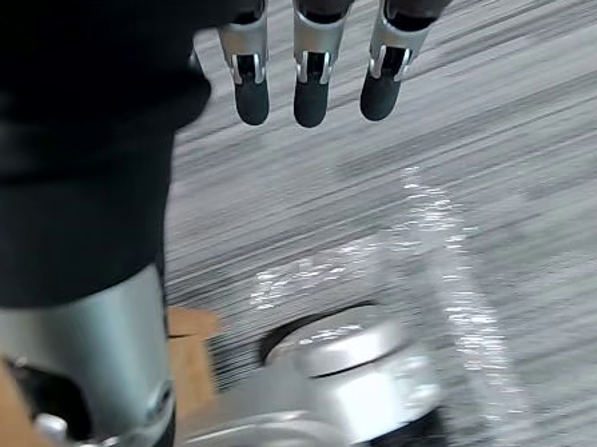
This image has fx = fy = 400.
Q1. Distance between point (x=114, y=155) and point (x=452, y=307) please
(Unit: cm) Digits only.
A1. 61.3

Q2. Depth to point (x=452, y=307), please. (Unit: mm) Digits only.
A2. 603

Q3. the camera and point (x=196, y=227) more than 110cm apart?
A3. no

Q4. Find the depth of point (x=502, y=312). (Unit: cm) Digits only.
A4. 59.4

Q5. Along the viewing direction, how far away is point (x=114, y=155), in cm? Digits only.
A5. 6.1

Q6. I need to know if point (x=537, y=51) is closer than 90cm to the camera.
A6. yes

